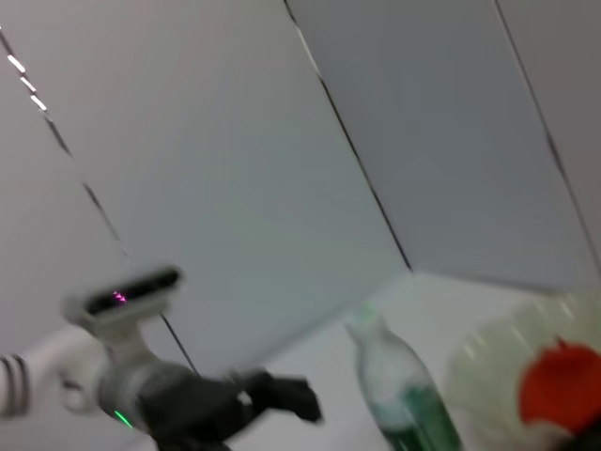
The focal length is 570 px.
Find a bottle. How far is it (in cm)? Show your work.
Location: (397, 385)
Opposite edges: (366, 400), (427, 371)
Size in pixels = sqrt((427 - 366)^2 + (400 - 371)^2) = 68 px
True size ≈ 5.7 cm
Depth = focal length * true size / size in pixels = 570 * 5.7 / 68 = 47.8 cm
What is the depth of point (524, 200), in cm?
68.7
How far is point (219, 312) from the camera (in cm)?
93.5
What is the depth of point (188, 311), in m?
0.917
